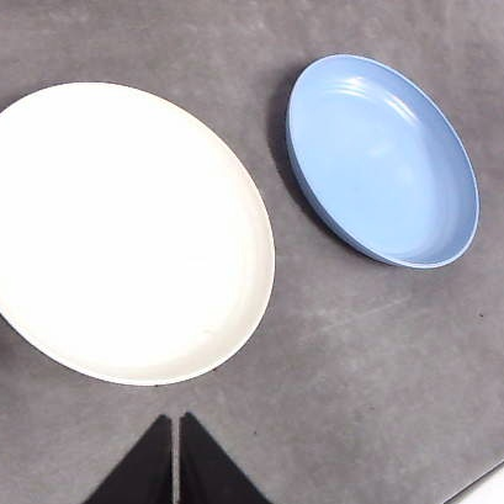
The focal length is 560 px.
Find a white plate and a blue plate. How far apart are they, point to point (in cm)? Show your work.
White plate: at (116, 231), depth ≈ 36.2 cm
Blue plate: at (382, 166), depth ≈ 49.9 cm
Difference in the image plane ≈ 23.4 cm
Depth difference = 49.9 − 36.2 = 13.7 cm
Distance = √(difference in the image plane² + depth difference²) = √(23.4² + 13.7²) = 27.1 cm
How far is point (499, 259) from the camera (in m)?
0.53
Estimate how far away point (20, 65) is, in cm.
38.0
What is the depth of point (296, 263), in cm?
42.4
